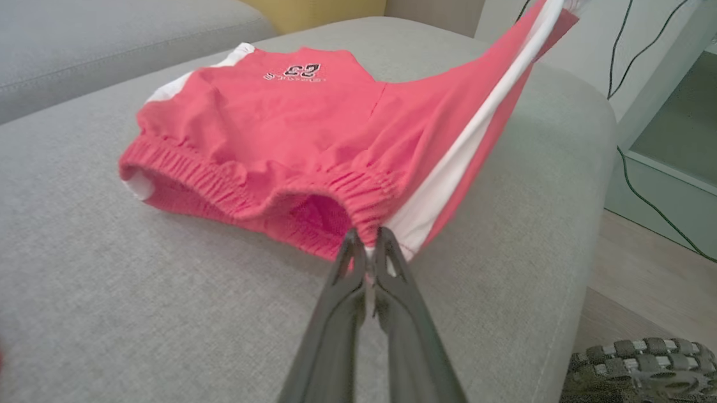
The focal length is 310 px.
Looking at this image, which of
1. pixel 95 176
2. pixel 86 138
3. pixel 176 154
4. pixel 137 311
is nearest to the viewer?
pixel 137 311

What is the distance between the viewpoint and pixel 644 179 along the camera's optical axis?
0.729 metres

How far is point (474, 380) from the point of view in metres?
0.161

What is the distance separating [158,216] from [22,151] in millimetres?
149

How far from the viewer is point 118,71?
0.490m

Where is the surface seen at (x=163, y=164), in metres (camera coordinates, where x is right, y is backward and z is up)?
(-0.107, -0.172, 0.020)

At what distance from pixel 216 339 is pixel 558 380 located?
0.626 feet

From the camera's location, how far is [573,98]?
0.425m

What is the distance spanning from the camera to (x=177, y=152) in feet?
0.586

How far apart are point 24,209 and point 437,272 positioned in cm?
26.3

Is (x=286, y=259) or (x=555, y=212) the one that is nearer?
(x=286, y=259)

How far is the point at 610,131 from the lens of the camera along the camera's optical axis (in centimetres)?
38.8

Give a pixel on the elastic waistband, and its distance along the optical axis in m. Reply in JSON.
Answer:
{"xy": [214, 181], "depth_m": 0.171}

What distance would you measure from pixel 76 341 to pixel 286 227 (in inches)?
4.33

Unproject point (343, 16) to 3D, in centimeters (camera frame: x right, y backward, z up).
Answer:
(-3.6, -74.9, 43.9)

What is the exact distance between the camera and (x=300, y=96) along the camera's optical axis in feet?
0.931

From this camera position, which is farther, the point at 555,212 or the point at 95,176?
the point at 555,212

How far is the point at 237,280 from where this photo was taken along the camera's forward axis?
17.2 centimetres
